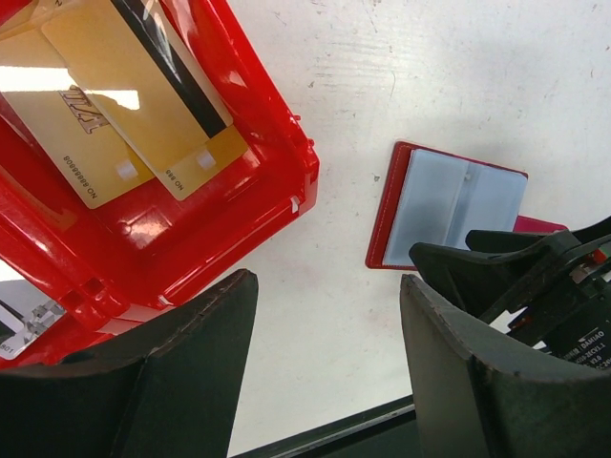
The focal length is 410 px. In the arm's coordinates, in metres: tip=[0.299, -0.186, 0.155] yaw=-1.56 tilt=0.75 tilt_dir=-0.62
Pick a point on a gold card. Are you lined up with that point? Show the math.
Gold card: at (99, 164)
Spot straight below the gripper: (240, 210)
Offset right in the image ≈ -0.071 m
Offset up in the image ≈ 0.030 m
Image right, in the arm's axes = (cos(yaw), sin(yaw)) = (cos(-1.56), sin(-1.56)) = (0.011, -1.000)
Image up, in the arm's axes = (-sin(yaw), cos(yaw)) = (1.000, 0.011)
Move = offset right × image right + offset up × image up = -0.071 × (0.011, -1.000) + 0.030 × (1.000, 0.011) = (0.029, 0.071) m
New position = tip + move = (0.299, -0.186) + (0.029, 0.071) = (0.328, -0.115) m
Distance to move = √(0.029² + 0.071²) = 0.077 m
Lined up (within 0.02 m)? 0.077 ≥ 0.02, so no
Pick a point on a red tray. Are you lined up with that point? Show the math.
Red tray: at (180, 238)
Spot straight below the gripper: (240, 210)
Offset right in the image ≈ -0.033 m
Offset up in the image ≈ -0.019 m
Image right, in the arm's axes = (cos(yaw), sin(yaw)) = (cos(-1.56), sin(-1.56)) = (0.011, -1.000)
Image up, in the arm's axes = (-sin(yaw), cos(yaw)) = (1.000, 0.011)
Move = offset right × image right + offset up × image up = -0.033 × (0.011, -1.000) + (-0.019) × (1.000, 0.011) = (-0.019, 0.033) m
New position = tip + move = (0.299, -0.186) + (-0.019, 0.033) = (0.280, -0.153) m
Distance to move = √((-0.019)² + 0.033²) = 0.038 m
Lined up (within 0.02 m)? 0.038 ≥ 0.02, so no
